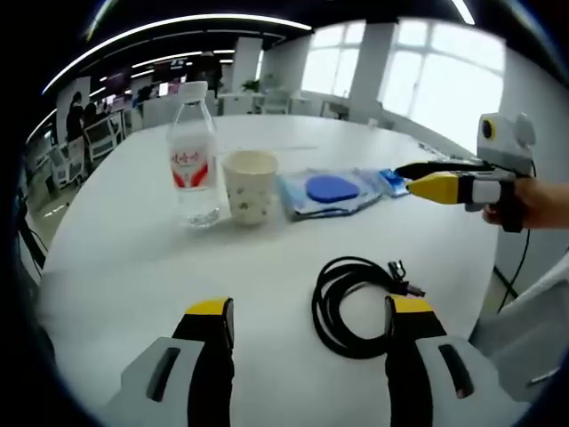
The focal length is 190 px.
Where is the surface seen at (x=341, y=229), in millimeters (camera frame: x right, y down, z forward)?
(55, 14, 268)

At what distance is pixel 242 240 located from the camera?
0.22 m

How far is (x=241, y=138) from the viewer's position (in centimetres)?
52.9

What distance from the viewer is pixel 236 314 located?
149 millimetres

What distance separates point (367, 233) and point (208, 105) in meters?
1.09

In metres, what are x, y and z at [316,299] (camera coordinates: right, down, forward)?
(0.012, 0.076, 0.169)

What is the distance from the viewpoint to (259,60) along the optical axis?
152.11 inches

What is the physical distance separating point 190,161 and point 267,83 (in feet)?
19.80

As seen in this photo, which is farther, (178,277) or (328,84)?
(328,84)

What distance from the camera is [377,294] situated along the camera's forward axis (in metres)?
0.19

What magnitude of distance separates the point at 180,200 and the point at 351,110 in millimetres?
1468

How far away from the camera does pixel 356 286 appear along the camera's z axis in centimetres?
19.3

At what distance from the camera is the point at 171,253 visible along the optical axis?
0.595 ft

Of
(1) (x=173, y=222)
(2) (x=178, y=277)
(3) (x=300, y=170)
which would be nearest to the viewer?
(2) (x=178, y=277)

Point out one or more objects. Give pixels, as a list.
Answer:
- water bottle (194,151)

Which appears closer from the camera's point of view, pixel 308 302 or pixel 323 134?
pixel 308 302

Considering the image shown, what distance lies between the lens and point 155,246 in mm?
181

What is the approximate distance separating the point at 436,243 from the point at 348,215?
175 millimetres
